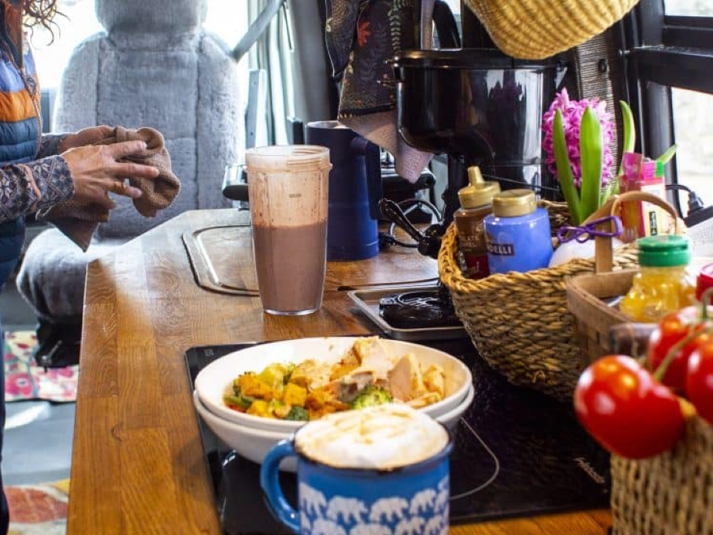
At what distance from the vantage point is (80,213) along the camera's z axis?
2045 millimetres

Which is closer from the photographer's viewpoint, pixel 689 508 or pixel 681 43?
pixel 689 508

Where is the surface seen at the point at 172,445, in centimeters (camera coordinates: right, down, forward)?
(-21, 20, 126)

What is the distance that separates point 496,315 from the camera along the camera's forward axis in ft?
4.30

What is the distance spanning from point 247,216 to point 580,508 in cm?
188

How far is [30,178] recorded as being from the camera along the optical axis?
1759 mm

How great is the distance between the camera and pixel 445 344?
5.19ft

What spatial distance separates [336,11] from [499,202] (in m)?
0.88

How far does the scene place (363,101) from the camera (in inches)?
80.7

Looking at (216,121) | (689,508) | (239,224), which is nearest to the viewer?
(689,508)

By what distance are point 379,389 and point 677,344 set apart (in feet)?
1.53

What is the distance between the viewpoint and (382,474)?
33.2 inches

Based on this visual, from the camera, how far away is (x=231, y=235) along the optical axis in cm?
257

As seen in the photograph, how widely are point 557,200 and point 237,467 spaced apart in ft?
2.76

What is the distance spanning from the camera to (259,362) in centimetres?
133

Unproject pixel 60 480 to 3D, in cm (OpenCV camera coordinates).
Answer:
(-88, 63, 335)

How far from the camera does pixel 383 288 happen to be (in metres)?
1.92

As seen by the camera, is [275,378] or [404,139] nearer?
[275,378]

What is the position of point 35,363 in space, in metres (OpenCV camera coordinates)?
(-1.03, 0.31, 3.58)

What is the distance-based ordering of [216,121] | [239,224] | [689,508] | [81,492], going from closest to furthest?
[689,508] → [81,492] → [239,224] → [216,121]

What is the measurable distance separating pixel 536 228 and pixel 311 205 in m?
0.47

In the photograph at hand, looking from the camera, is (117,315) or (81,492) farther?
(117,315)

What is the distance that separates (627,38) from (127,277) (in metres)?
1.04
